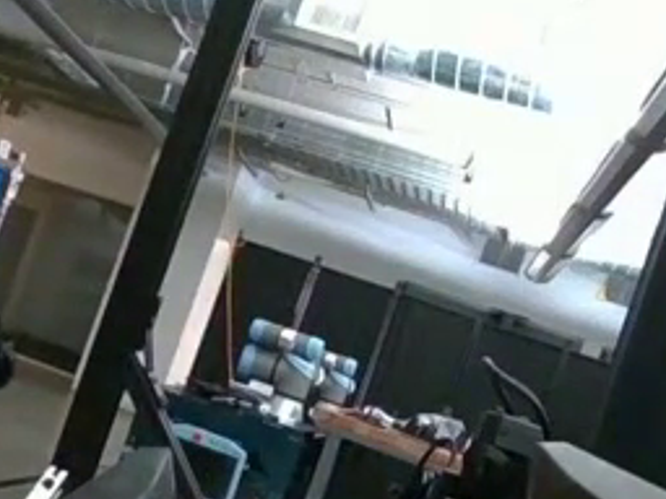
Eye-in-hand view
The camera sees point (659, 349) at a depth of 165cm.
The camera sees point (230, 193) at a depth of 529cm.
The camera sees point (352, 253) at a depth of 531cm.
The camera sees point (641, 424) at a depth of 160cm.
